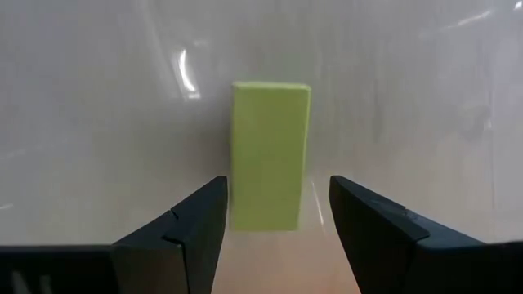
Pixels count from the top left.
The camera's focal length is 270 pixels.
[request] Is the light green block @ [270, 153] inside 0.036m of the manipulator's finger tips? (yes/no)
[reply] yes
